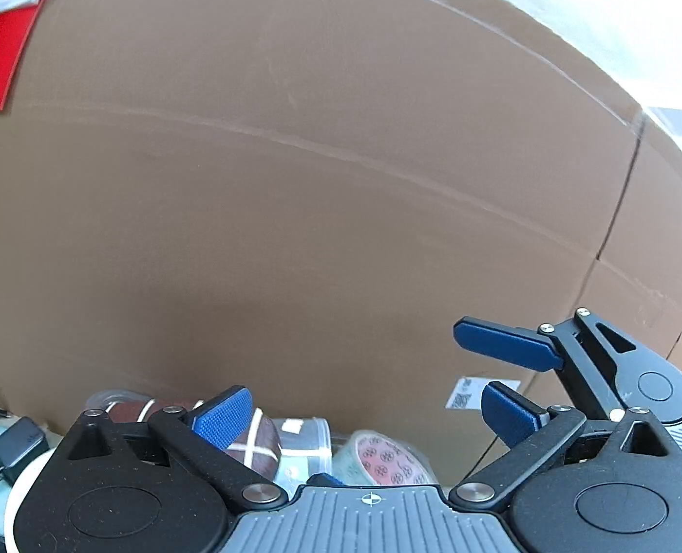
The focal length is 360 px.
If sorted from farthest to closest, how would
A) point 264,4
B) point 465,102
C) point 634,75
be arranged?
point 634,75 > point 465,102 > point 264,4

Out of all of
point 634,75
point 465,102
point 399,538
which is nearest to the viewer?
point 399,538

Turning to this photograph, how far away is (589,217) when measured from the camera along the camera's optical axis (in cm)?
29.4

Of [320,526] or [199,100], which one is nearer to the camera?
[320,526]

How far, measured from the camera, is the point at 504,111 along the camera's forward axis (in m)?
0.249

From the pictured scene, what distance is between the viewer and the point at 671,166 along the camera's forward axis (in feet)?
0.929

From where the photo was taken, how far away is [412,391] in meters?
0.343

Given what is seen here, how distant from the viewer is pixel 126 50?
7.69 inches

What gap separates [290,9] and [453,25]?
0.120 metres

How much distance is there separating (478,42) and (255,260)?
9.59 inches

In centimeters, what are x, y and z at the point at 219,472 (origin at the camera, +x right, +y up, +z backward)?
(-2.7, -4.1, -6.7)

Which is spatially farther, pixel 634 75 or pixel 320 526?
pixel 634 75

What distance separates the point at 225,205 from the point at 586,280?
35.5 cm

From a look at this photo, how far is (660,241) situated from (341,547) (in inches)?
19.31

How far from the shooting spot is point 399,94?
0.239 metres

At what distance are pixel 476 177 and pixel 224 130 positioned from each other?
0.633 ft

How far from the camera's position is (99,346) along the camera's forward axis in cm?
28.1

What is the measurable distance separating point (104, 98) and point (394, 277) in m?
0.274

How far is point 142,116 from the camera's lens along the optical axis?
0.219 m

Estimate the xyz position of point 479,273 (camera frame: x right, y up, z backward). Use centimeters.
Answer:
(12.0, 0.4, -30.1)

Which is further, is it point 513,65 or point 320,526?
point 513,65

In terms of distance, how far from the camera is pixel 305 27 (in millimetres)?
212

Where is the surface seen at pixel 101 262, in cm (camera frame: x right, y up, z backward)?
(-19.8, 1.4, -25.3)
